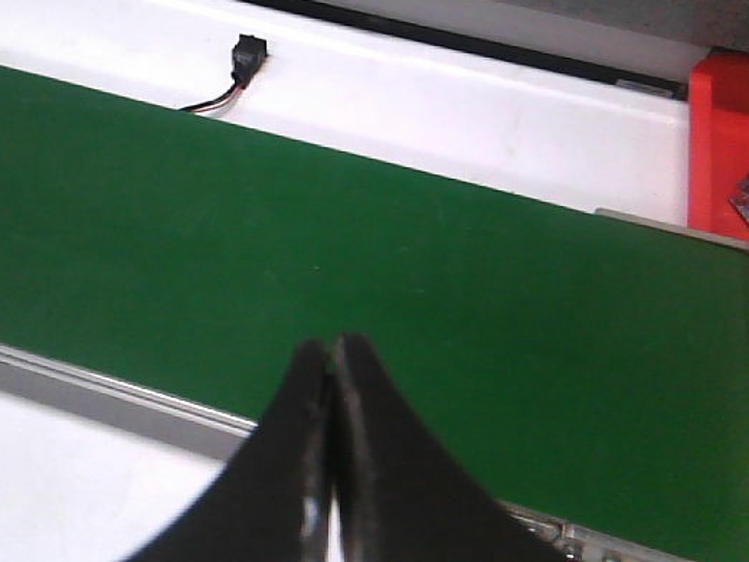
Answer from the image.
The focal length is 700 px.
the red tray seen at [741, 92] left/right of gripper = Right
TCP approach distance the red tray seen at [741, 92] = 14.0 inches
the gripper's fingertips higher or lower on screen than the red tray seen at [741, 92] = Lower
